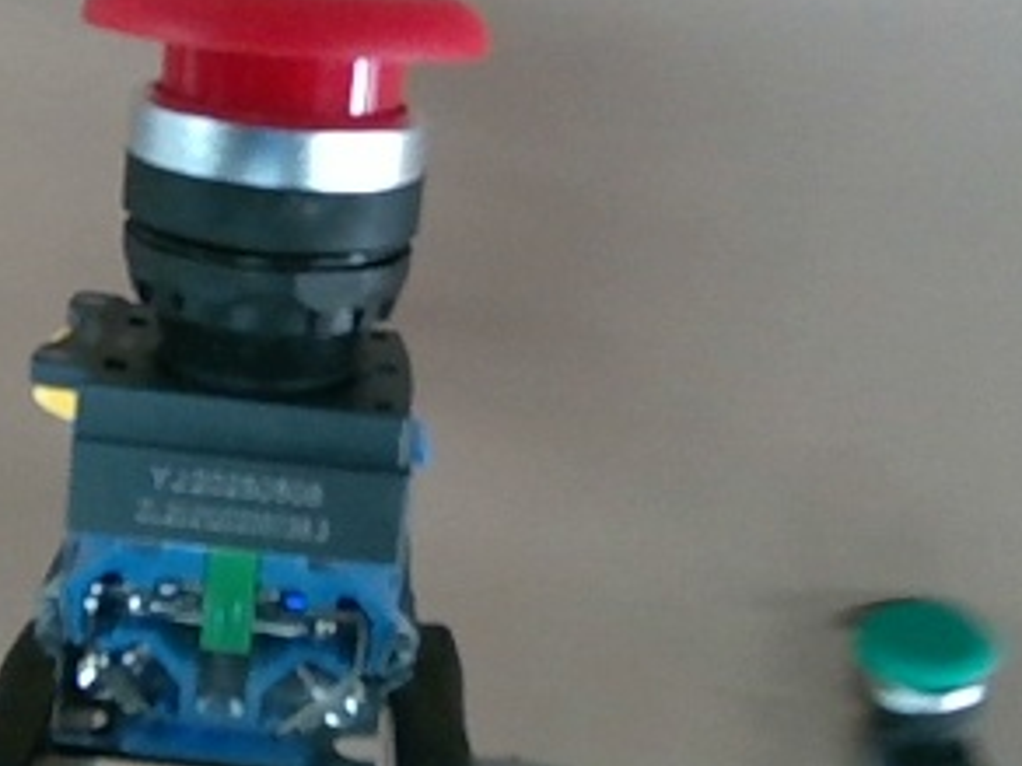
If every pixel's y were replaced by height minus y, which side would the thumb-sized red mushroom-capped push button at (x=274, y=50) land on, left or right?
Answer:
left
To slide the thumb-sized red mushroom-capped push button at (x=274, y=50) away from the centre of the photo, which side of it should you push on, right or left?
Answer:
right
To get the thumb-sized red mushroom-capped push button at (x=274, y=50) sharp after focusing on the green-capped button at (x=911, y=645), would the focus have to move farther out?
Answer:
no
